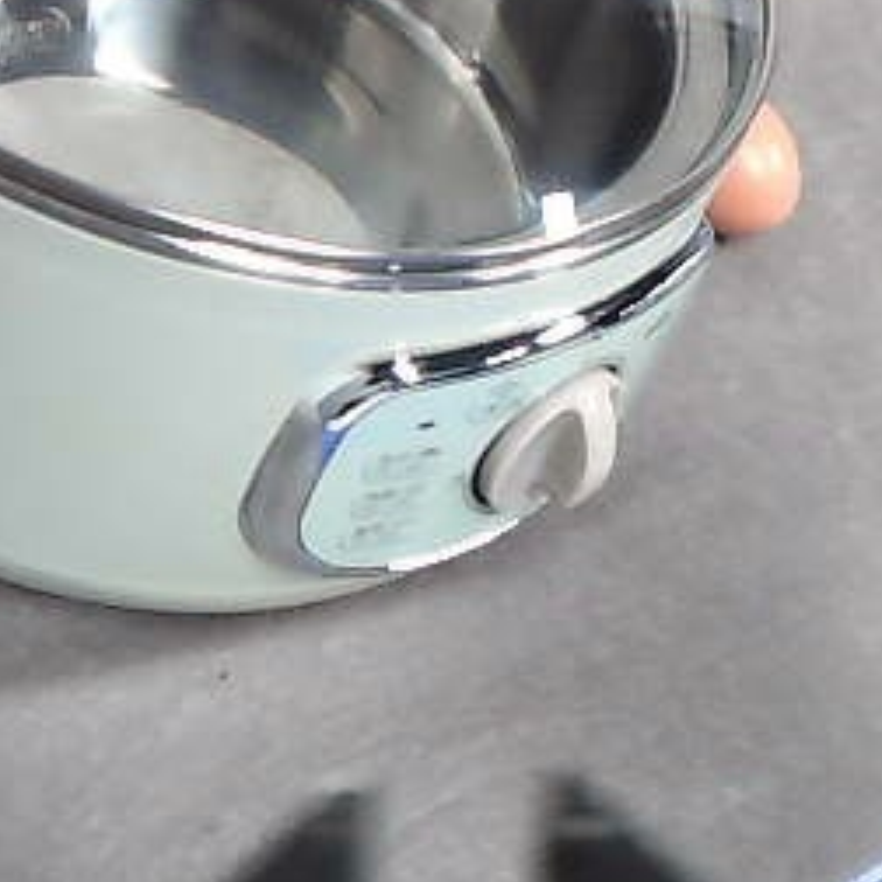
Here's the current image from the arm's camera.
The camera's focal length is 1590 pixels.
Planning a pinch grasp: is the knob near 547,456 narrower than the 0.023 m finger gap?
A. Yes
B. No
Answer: B
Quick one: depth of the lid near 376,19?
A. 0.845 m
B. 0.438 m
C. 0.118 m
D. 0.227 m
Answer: B
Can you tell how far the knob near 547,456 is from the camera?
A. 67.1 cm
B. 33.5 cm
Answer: B
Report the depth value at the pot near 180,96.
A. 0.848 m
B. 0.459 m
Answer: B
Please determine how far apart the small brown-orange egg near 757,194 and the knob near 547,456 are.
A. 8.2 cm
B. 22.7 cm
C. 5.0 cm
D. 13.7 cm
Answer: B
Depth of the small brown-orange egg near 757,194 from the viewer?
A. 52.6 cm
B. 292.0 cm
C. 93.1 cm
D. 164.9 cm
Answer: A
